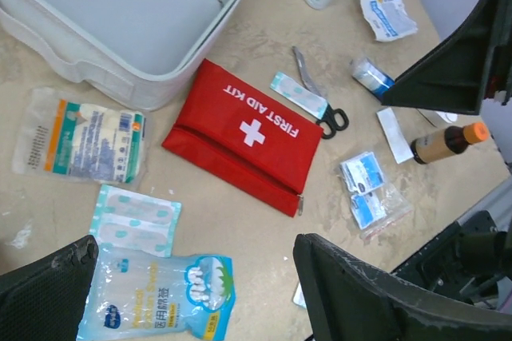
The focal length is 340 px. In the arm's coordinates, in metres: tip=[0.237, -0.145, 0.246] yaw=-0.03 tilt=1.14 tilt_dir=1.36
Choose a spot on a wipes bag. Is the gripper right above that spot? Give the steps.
Wipes bag: pixel (155, 295)
Spot straight below the gripper: (134, 265)
Offset right in the picture ~ 0.022 m
Offset up in the picture ~ -0.030 m
Picture right, in the arm's axes = (cos(yaw), sin(yaw)) = (cos(-0.03), sin(-0.03)) = (1.000, -0.030)
Picture up, in the arm's axes = (-sin(yaw), cos(yaw)) = (0.030, 1.000)
Move = offset right * picture right + offset up * picture up = 0.022 * (1.000, -0.030) + (-0.030) * (0.030, 1.000) = (0.021, -0.031) m
Goal = tip + move = (0.237, -0.145) + (0.021, -0.031) = (0.258, -0.176) m
Length of the move = sqrt(0.021**2 + (-0.031)**2) = 0.037 m
Lined up (within 0.02 m)? 0.037 >= 0.02, so no
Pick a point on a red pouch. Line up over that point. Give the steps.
Red pouch: pixel (237, 134)
Spot straight below the gripper: (134, 265)
Offset right in the picture ~ 0.109 m
Offset up in the picture ~ 0.154 m
Picture right, in the arm's axes = (cos(yaw), sin(yaw)) = (cos(-0.03), sin(-0.03)) = (1.000, -0.030)
Picture up, in the arm's axes = (-sin(yaw), cos(yaw)) = (0.030, 1.000)
Move = offset right * picture right + offset up * picture up = 0.109 * (1.000, -0.030) + 0.154 * (0.030, 1.000) = (0.114, 0.151) m
Goal = tip + move = (0.237, -0.145) + (0.114, 0.151) = (0.351, 0.006) m
Length of the move = sqrt(0.114**2 + 0.151**2) = 0.189 m
Already lined up (within 0.02 m)? 0.189 >= 0.02, so no
